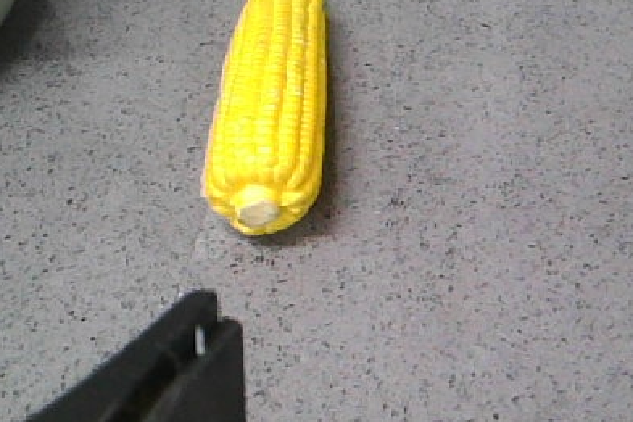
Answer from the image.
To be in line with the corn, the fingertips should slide 6.9 cm left.
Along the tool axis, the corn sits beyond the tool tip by 21.9 cm.
